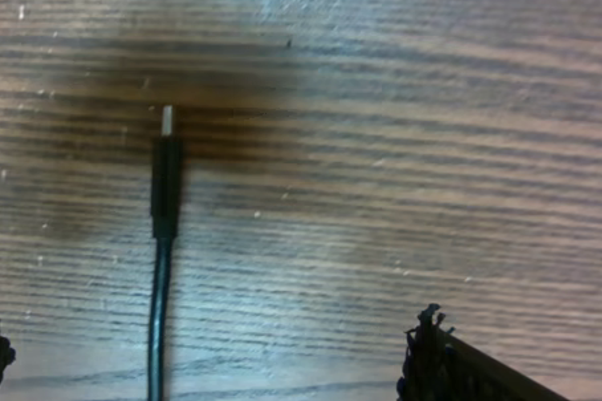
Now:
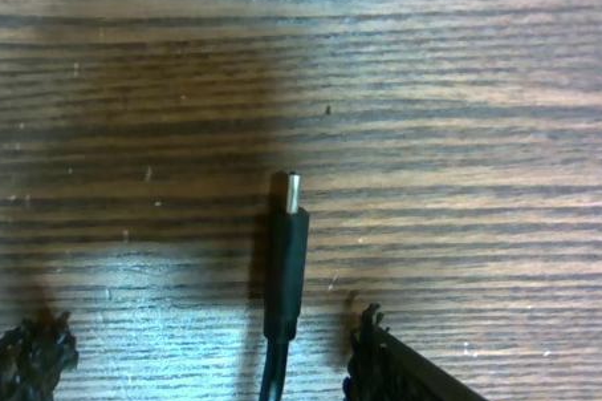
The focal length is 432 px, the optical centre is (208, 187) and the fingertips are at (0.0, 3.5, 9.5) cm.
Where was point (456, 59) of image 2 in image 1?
[392, 11]
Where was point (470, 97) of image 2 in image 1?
[403, 43]
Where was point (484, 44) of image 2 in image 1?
[415, 1]
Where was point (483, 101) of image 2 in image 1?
[413, 47]
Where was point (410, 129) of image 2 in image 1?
[355, 65]
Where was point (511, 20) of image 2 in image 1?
out of view
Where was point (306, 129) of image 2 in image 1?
[272, 58]
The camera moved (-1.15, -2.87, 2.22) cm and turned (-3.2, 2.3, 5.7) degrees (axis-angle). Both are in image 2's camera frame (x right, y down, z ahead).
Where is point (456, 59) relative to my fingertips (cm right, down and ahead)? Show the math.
In image 1: (392, 11)
Lens distortion: small
Corrected for the turn = (392, 11) rotated by (3.2, -2.3, -5.7) degrees = (357, -32)
Parallax in x = 357 - 456 = -99 px
Pixels from centre = 357 - 208 = 149 px
Depth = (focal length × move right - pixels from centre × move ahead) / parallax = (432 × (-1.15) - 149 × 2.22) / (-99) = (-496.8 - 330.78) / (-99) = -827.58 / (-99) = 8.4 cm
Right of the camera = (x - centre x) × depth / focal length = (456 - 208) × 8.4 / 432 = 4.8 cm
Down from the camera = (y - centre y) × depth / focal length = (59 - 187) × 8.4 / 432 = -2.5 cm
From the fingertips = (right, down, depth) - fingertips = (4.8, -2.5, 8.4) - (0.0, 3.5, 9.5) = (4.8, -6.0, -1.1) cm
Would the fingertips close on that exact spot? no
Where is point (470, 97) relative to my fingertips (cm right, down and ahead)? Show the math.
In image 1: (403, 43)
Lens distortion: small
Corrected for the turn = (403, 43) rotated by (3.2, -2.3, -5.7) degrees = (370, 0)
Parallax in x = 370 - 470 = -100 px
Pixels from centre = 370 - 208 = 162 px
Depth = (focal length × move right - pixels from centre × move ahead) / parallax = (432 × (-1.15) - 162 × 2.22) / (-100) = (-496.8 - 359.64) / (-100) = -856.44 / (-100) = 8.6 cm
Right of the camera = (x - centre x) × depth / focal length = (470 - 208) × 8.6 / 432 = 5.2 cm
Down from the camera = (y - centre y) × depth / focal length = (97 - 187) × 8.6 / 432 = -1.8 cm
From the fingertips = (right, down, depth) - fingertips = (5.2, -1.8, 8.6) - (0.0, 3.5, 9.5) = (5.2, -5.3, -0.9) cm
Would the fingertips close on that exact spot? no
